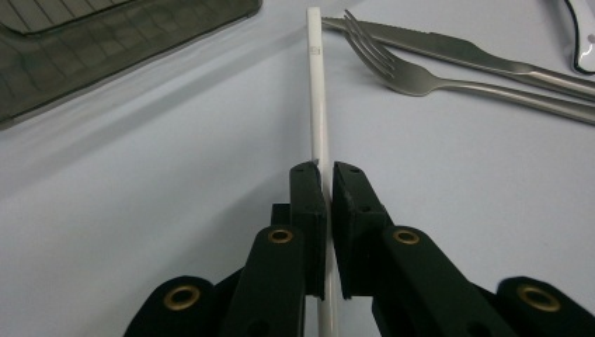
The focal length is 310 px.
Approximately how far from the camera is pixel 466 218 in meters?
0.14

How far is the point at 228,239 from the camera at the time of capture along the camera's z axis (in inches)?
4.83

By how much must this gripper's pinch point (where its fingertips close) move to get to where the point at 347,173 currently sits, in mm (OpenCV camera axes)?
(6, -6, -20)

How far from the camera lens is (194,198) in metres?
0.13

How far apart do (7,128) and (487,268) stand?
0.710 ft

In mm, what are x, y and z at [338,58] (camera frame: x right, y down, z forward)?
(23, -62, 172)

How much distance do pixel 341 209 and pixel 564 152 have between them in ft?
0.49

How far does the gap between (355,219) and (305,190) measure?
0.02 meters

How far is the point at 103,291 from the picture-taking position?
0.11 m

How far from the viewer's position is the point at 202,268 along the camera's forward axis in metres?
0.12

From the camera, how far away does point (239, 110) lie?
0.492ft

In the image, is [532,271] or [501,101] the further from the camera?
[501,101]

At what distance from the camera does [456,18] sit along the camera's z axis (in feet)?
0.65

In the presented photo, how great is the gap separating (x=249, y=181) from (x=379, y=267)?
77mm

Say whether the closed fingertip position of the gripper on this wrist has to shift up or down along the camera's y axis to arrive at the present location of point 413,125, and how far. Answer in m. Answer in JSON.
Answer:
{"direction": "up", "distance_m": 0.030}

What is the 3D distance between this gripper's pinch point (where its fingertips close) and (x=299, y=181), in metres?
0.03

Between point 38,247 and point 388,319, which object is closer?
point 388,319

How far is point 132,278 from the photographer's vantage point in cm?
11.3

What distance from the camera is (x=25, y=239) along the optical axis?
115 millimetres

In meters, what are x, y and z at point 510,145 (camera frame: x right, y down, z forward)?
(0.111, -0.012, 0.158)

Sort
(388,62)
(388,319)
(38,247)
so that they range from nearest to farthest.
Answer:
(388,319) → (38,247) → (388,62)

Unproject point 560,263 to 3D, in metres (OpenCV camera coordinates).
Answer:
(0.116, 0.042, 0.134)

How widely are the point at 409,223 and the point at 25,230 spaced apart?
15.4 centimetres

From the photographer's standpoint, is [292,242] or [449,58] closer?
[292,242]

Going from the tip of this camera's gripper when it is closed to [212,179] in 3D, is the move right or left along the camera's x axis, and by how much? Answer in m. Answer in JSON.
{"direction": "left", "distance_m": 0.047}

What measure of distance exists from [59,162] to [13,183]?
0.058ft

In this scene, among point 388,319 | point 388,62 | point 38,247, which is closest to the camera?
point 388,319
